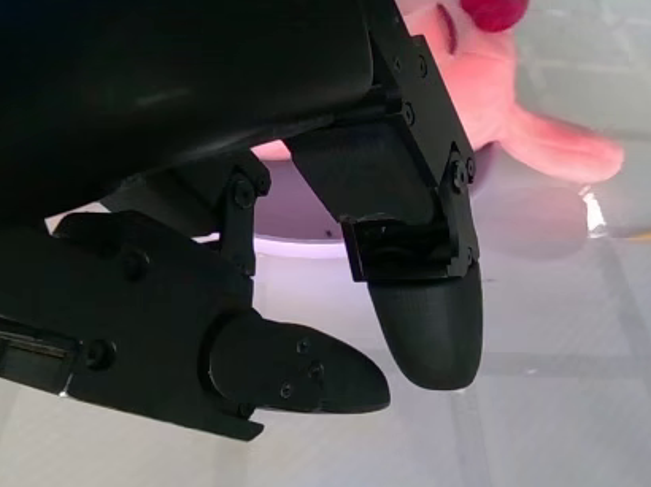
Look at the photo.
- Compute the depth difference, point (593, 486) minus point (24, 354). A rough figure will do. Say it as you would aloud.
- one hundred thirty-seven millimetres
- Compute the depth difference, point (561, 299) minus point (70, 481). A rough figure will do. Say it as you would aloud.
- seventy-two millimetres
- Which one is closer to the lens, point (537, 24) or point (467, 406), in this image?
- point (467, 406)
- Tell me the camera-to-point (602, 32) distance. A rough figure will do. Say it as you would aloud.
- five hundred millimetres
